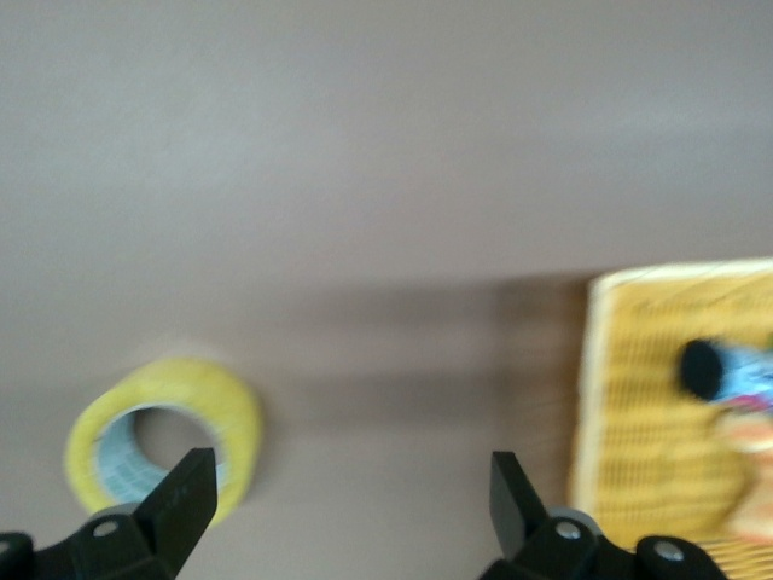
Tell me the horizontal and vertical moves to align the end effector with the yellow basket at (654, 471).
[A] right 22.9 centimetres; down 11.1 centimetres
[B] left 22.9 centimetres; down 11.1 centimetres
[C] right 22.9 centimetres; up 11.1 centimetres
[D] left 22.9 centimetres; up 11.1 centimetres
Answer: A
